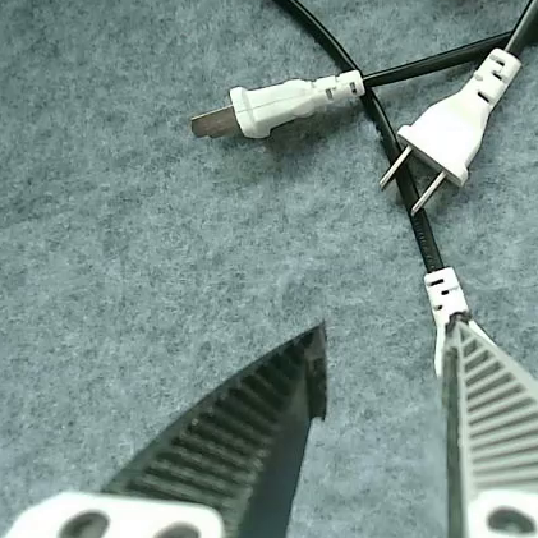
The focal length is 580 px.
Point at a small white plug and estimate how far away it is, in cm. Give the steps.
Position in the image: (258, 110)
Edges: (192, 120), (341, 99)
Size in pixels = √((341 − 192)² + (120 − 99)²) = 150 px
Actual size ≈ 4.6 cm
Depth = focal length × actual size ÷ size in pixels = 580 × 4.6 ÷ 150 = 17.8 cm
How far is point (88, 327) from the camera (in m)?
0.200
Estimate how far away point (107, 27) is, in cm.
20.5
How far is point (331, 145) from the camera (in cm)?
18.4
